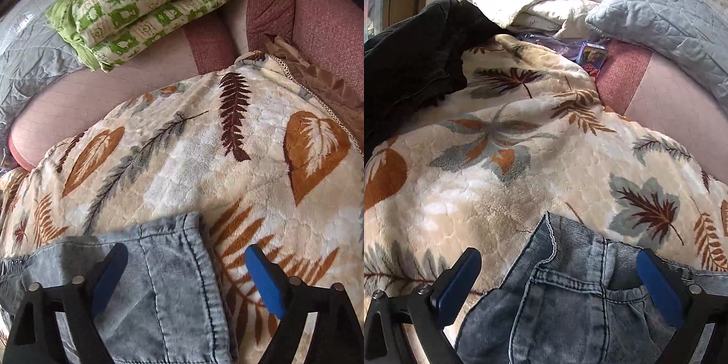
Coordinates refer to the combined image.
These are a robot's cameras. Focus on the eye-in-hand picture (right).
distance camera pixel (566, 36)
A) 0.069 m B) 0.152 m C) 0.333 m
C) 0.333 m
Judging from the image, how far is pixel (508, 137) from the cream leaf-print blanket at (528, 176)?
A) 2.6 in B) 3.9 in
A) 2.6 in
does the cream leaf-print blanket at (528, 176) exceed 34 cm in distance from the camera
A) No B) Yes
A) No
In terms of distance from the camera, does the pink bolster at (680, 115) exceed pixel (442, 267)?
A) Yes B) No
A) Yes
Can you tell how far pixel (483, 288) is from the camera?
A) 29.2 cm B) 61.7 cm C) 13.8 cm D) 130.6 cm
C) 13.8 cm
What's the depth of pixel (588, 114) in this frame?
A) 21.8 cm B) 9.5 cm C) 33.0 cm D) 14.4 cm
C) 33.0 cm
